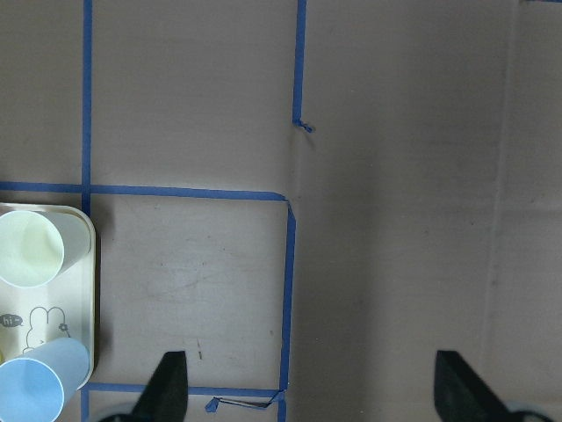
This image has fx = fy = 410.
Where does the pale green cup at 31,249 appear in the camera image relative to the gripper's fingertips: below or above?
Above
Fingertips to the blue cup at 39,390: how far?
~43.9 centimetres
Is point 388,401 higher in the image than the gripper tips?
No
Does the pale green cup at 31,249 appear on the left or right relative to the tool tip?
Left
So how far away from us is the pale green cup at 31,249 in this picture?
~45.6 centimetres
